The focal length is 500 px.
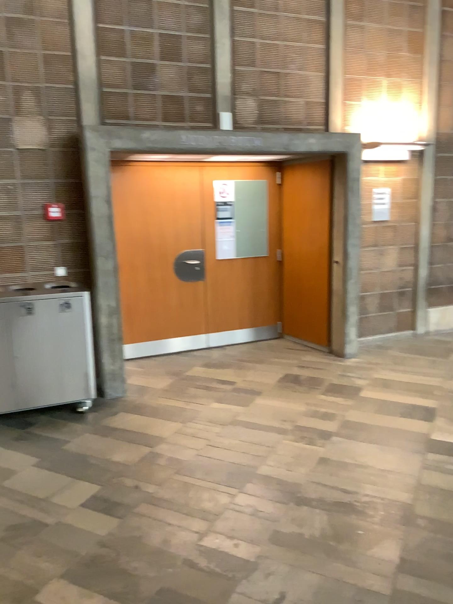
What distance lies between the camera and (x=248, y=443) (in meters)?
3.43

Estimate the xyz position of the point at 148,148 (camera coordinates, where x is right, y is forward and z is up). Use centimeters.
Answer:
(-65, 423, 124)

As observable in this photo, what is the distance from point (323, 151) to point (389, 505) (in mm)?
3298

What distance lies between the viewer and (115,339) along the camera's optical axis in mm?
4246

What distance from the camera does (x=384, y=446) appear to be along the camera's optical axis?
3.33 m

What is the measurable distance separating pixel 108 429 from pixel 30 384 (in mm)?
706

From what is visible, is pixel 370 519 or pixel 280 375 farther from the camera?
pixel 280 375

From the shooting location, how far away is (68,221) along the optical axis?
430 centimetres

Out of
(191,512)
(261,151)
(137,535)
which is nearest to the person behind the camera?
(137,535)

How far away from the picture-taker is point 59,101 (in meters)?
4.13

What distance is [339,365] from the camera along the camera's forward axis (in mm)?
4977

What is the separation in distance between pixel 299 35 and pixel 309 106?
65 cm

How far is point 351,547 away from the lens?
7.80 feet

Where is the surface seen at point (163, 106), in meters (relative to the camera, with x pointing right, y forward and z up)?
(-0.56, 4.45, 1.68)

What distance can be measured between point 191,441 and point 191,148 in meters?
2.45

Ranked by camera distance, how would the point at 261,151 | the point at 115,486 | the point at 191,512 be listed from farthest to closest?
the point at 261,151, the point at 115,486, the point at 191,512

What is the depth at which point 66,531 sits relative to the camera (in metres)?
2.56

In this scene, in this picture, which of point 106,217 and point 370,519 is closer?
point 370,519

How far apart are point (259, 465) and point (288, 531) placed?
0.65 meters

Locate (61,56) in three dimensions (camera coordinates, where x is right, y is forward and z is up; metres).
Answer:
(-1.34, 4.09, 1.95)

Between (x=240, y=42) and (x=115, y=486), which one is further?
(x=240, y=42)

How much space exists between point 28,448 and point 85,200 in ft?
6.80

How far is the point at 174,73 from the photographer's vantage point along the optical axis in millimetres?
4441
